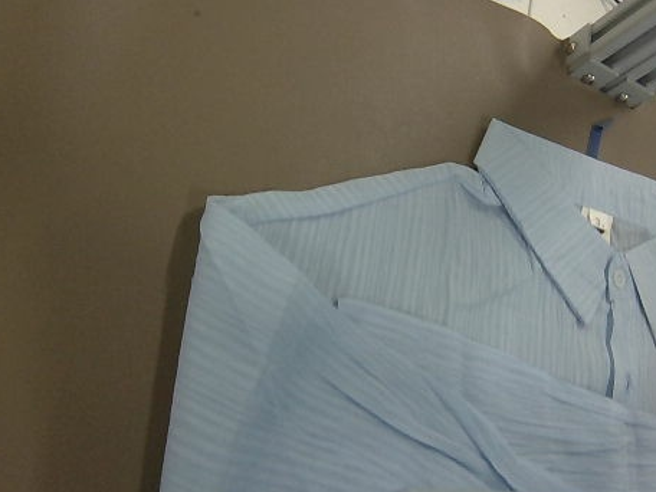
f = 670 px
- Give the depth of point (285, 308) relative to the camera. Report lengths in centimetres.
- 33.4 cm.
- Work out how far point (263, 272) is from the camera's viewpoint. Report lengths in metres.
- 0.334 m.
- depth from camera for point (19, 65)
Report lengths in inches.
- 12.4 in.
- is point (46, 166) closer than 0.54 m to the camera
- Yes.
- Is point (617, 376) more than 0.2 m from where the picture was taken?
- Yes.
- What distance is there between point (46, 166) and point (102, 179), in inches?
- 1.0 in.
